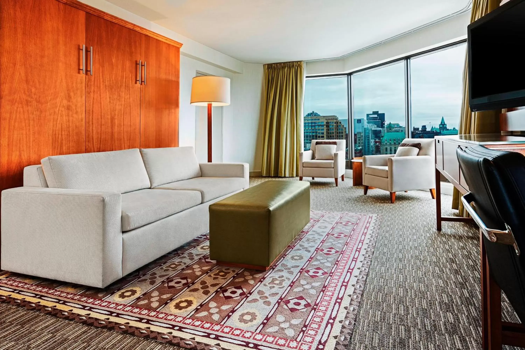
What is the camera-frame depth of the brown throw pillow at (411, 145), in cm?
459.0
